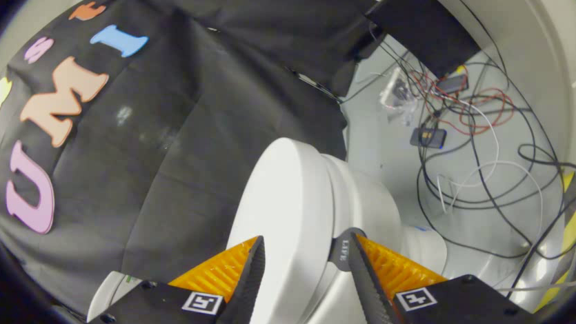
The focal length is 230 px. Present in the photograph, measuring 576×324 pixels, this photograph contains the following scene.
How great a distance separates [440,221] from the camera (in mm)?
393

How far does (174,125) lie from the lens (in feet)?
2.281

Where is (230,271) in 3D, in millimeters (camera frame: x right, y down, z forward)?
(-30, 63, 100)

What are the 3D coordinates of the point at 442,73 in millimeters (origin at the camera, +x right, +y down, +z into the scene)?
(438, -291, 489)

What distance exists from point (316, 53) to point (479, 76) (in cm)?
76.3

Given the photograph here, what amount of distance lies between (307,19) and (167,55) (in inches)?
25.25

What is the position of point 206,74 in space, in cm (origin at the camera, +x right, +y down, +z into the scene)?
(-33.9, -40.2, 81.3)

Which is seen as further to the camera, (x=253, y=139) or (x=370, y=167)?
(x=253, y=139)

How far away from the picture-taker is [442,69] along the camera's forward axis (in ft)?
1.574

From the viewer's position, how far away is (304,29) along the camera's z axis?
879 millimetres

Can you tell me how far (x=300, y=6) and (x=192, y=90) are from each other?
0.640 meters

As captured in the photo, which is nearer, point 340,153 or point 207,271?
point 207,271

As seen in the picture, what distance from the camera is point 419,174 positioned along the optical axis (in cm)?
50.9

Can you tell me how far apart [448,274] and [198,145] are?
80.5 cm

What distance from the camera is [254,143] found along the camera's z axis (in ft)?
2.720

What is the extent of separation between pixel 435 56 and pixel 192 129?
0.804m

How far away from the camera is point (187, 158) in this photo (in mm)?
690

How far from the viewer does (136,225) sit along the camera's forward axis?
0.535 metres

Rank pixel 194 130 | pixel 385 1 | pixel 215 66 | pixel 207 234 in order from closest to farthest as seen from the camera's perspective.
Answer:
1. pixel 385 1
2. pixel 207 234
3. pixel 194 130
4. pixel 215 66

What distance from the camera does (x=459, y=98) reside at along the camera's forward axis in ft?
1.414

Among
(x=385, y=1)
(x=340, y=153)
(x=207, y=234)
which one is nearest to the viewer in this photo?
(x=385, y=1)

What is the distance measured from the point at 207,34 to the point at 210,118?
50.4 centimetres
